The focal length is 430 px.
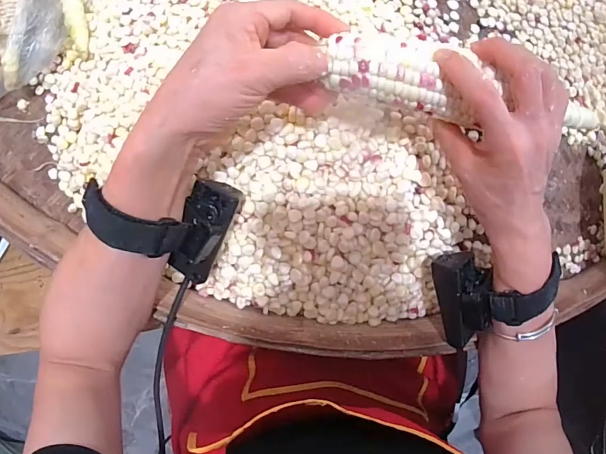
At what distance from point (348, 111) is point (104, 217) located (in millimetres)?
195

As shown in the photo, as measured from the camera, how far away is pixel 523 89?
0.206 metres

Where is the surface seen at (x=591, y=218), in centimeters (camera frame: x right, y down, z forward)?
(30.9, -0.8, 37.5)

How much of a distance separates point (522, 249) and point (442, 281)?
0.071 metres

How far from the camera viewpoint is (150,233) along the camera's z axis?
0.778 ft

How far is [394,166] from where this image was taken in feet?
1.083

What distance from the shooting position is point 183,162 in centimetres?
22.7

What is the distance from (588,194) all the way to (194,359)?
452 millimetres

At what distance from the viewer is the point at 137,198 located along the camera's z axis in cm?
22.5

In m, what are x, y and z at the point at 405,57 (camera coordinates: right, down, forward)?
(0.061, -0.094, 0.223)

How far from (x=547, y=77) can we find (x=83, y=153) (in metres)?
0.354

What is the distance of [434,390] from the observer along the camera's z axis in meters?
0.451

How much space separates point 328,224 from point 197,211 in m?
0.107

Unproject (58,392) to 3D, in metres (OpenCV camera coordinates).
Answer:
(-0.151, 0.108, 0.223)

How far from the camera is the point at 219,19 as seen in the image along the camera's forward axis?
205 millimetres

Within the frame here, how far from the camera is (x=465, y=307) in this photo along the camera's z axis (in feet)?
0.969

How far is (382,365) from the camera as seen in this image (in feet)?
1.457
